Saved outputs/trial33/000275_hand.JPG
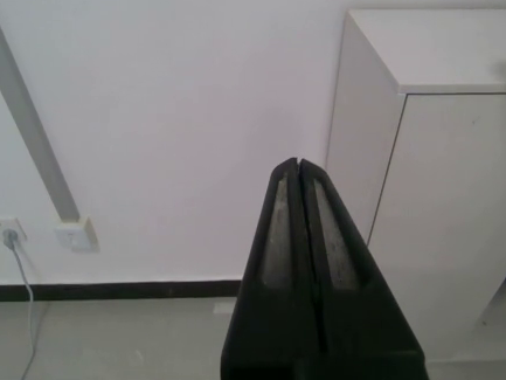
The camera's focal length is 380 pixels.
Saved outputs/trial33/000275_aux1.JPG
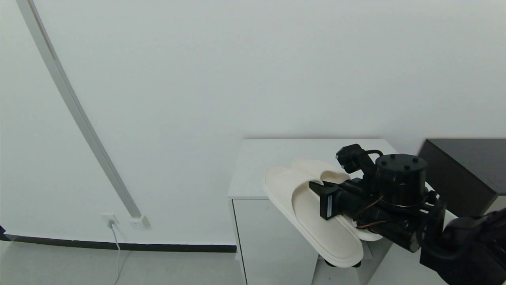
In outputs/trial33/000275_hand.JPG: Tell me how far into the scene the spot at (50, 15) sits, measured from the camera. About 26 inches.
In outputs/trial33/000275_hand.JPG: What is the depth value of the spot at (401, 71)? About 17 inches.
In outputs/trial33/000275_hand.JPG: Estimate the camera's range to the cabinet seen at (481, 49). About 20 inches.
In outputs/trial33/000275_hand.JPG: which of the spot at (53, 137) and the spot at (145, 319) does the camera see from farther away The spot at (145, 319).
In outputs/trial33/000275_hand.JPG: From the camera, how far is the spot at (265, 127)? About 32 inches.
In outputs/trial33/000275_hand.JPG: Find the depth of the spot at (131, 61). About 28 inches.
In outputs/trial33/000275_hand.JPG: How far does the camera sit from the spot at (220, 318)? About 45 inches.
